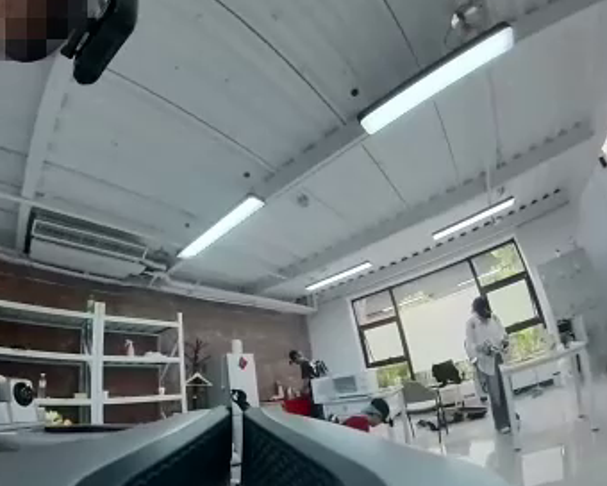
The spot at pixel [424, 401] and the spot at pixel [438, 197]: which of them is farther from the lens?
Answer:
the spot at pixel [438, 197]
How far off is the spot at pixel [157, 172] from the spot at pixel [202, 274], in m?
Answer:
around 2.33 metres
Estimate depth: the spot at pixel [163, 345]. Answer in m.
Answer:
around 3.06 metres
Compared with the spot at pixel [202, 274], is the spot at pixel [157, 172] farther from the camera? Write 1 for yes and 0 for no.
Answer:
0
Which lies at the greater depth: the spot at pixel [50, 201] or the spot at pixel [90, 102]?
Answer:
the spot at pixel [50, 201]
